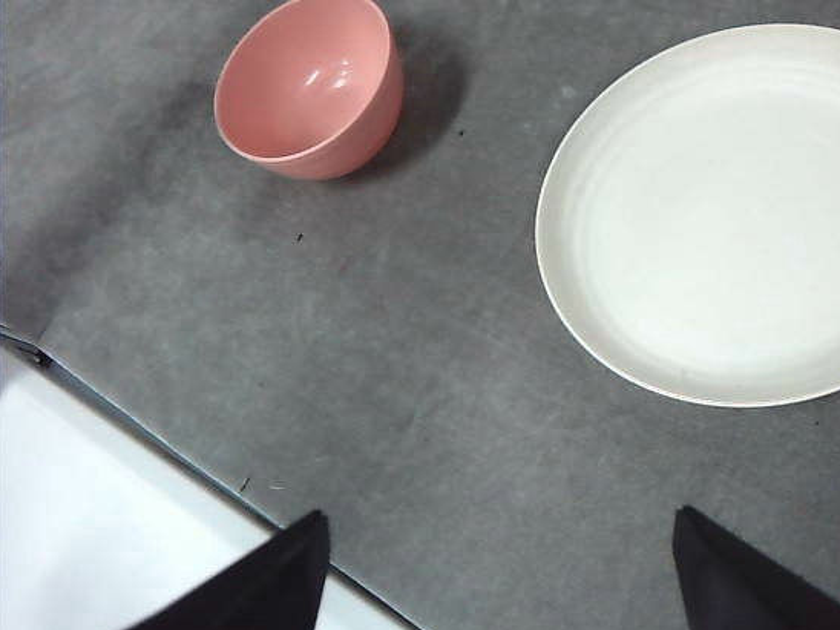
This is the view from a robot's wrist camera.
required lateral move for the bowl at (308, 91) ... left
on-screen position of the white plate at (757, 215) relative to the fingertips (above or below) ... above
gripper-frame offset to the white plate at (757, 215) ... right: 131 mm / up: 16 mm / forward: 251 mm
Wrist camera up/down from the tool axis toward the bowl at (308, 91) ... up
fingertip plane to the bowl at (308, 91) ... 422 mm
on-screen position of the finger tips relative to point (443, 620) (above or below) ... above
